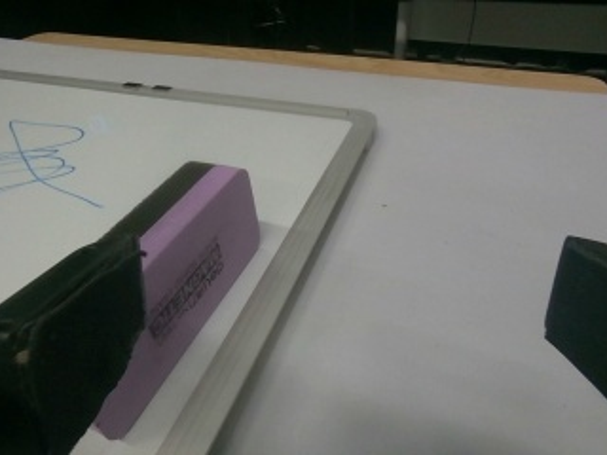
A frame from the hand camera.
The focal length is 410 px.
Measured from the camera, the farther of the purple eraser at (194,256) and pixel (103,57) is pixel (103,57).
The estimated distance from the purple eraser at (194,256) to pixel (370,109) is 23 cm.
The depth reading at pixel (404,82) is 38 cm.
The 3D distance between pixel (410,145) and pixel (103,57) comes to 39 cm.
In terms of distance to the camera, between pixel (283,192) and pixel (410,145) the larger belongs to pixel (410,145).
